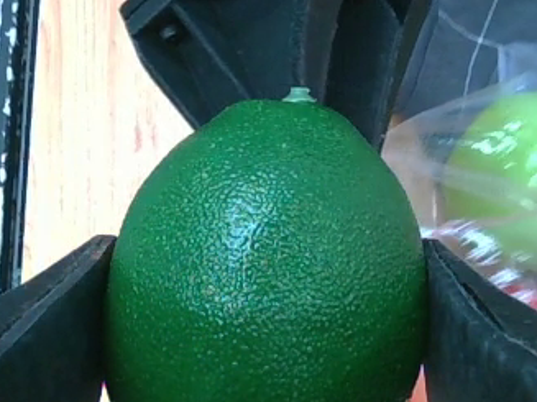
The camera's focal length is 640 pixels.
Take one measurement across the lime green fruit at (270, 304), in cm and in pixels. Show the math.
Physical size ≈ 6.0 cm
Opposite edges: (107, 304), (426, 304)
Size in pixels = 426 - 107 = 319 px
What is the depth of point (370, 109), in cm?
20.9
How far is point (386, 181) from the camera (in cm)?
12.7
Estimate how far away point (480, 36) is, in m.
0.318
